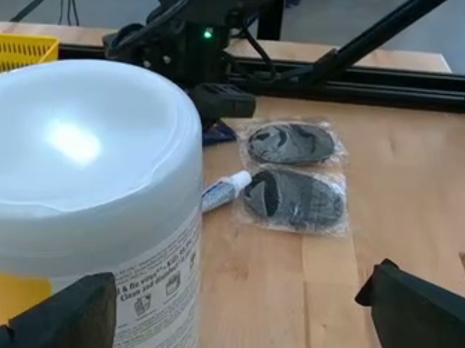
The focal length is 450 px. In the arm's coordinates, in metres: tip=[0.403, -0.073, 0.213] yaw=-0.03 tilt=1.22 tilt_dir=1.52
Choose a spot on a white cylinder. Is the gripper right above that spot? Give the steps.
White cylinder: pixel (78, 213)
Where the gripper would land: below the image
Offset right in the image ~ -0.047 m
Offset up in the image ~ 0.034 m
Image right, in the arm's axes = (cos(yaw), sin(yaw)) = (cos(-0.03), sin(-0.03)) = (1.000, -0.030)
Image up, in the arm's axes = (-sin(yaw), cos(yaw)) = (0.030, 1.000)
Move = offset right * image right + offset up * image up = -0.047 * (1.000, -0.030) + 0.034 * (0.030, 1.000) = (-0.046, 0.035) m
Goal = tip + move = (0.403, -0.073) + (-0.046, 0.035) = (0.357, -0.038) m
Length of the move = sqrt((-0.046)**2 + 0.035**2) = 0.058 m
Lined up (within 0.02 m)? 0.058 >= 0.02, so no
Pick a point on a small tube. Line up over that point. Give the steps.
Small tube: pixel (223, 195)
Where the gripper would land: below the image
Offset right in the image ~ 0.020 m
Offset up in the image ~ 0.260 m
Image right, in the arm's axes = (cos(yaw), sin(yaw)) = (cos(-0.03), sin(-0.03)) = (1.000, -0.030)
Image up, in the arm's axes = (-sin(yaw), cos(yaw)) = (0.030, 1.000)
Move = offset right * image right + offset up * image up = 0.020 * (1.000, -0.030) + 0.260 * (0.030, 1.000) = (0.028, 0.259) m
Goal = tip + move = (0.403, -0.073) + (0.028, 0.259) = (0.431, 0.186) m
Length of the move = sqrt(0.028**2 + 0.259**2) = 0.261 m
Lined up before the move (within 0.02 m)? 0.261 >= 0.02, so no
